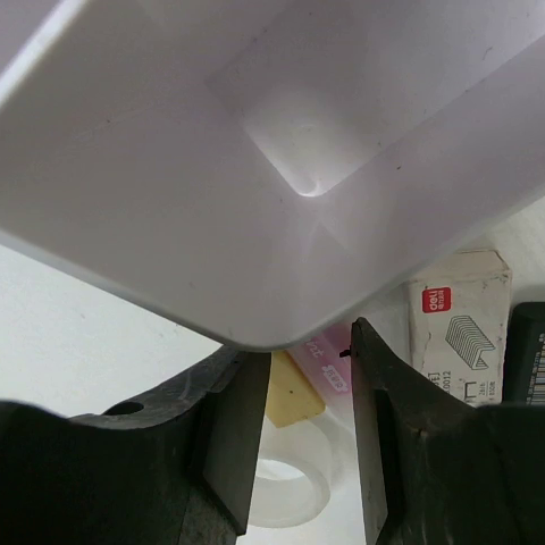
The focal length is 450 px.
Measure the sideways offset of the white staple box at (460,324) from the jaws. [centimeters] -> 4.7 cm right
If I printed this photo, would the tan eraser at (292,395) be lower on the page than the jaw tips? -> Yes
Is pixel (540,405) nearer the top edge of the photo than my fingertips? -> No
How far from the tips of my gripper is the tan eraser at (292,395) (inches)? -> Approx. 1.3 in
